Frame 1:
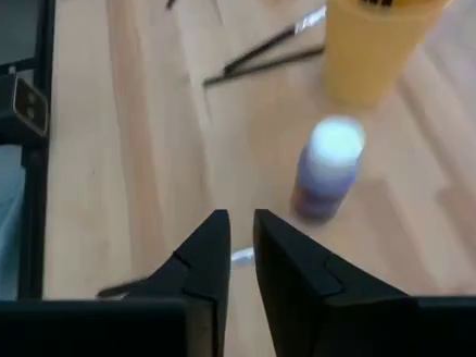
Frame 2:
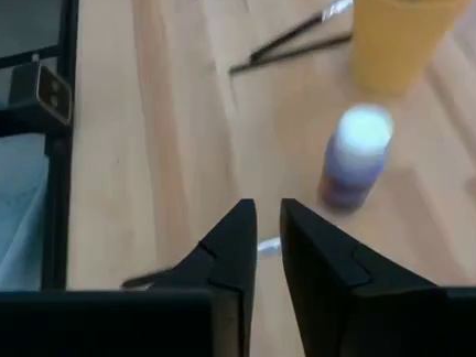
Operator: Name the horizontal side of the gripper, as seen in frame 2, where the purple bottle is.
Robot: Right.
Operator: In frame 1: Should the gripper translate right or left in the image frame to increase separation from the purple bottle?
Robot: Left.
